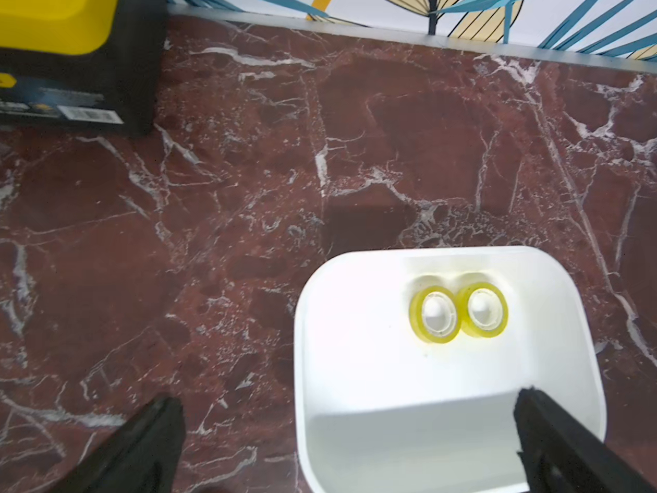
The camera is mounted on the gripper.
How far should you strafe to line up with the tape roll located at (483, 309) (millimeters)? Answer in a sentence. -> To line the gripper up with the tape roll located at (483, 309), it needs to move 128 millimeters to the right.
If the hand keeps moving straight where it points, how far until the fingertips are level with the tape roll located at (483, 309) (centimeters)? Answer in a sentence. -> In the pointing direction, the distance still to close between the jaws and the tape roll located at (483, 309) is 19.5 centimeters.
